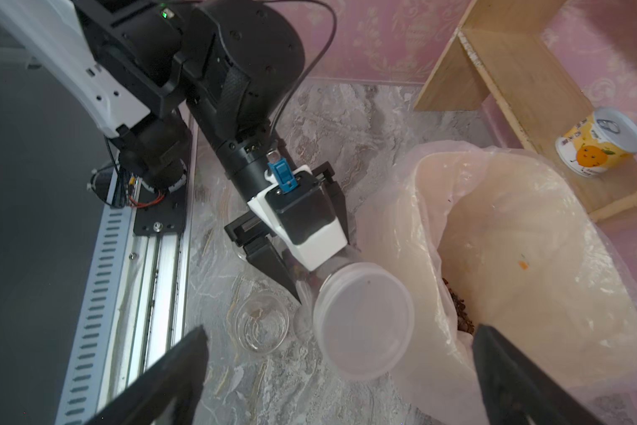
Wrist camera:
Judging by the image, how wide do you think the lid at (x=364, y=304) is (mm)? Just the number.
53
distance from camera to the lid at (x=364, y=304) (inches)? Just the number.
5.7
